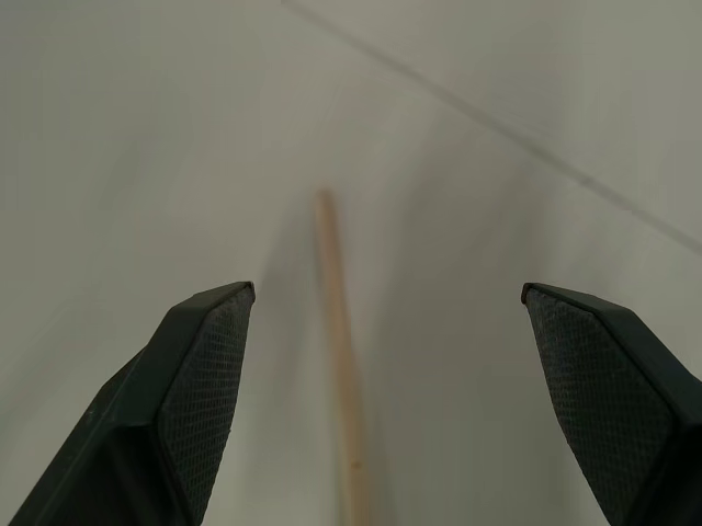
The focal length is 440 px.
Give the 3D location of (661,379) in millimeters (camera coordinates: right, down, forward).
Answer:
(44, 17, 61)

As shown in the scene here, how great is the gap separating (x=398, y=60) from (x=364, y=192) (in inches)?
2.25

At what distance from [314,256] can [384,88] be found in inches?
2.74

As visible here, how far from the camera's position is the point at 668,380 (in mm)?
61

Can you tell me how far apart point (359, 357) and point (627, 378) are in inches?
2.83

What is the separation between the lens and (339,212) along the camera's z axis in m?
0.14

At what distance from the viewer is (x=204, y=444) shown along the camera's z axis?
0.07 meters

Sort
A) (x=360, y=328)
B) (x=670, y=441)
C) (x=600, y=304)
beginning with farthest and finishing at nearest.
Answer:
(x=360, y=328), (x=600, y=304), (x=670, y=441)

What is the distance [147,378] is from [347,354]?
0.07 metres

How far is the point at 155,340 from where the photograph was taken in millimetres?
68

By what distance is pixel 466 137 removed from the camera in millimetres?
157

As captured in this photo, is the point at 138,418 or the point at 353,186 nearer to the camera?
the point at 138,418

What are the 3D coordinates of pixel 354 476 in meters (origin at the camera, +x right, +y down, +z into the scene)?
(0.001, 0.057, 0.115)

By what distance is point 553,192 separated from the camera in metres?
0.16

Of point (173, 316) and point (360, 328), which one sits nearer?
point (173, 316)

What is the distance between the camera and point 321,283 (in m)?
0.13

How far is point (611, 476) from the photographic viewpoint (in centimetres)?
6.8

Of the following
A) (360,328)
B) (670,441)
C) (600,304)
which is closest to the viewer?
(670,441)

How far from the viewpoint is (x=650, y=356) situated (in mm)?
65

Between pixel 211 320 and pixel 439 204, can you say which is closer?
pixel 211 320

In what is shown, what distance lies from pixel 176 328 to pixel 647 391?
2.86 inches

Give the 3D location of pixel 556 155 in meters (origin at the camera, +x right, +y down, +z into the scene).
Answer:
(0.078, -0.041, 0.163)
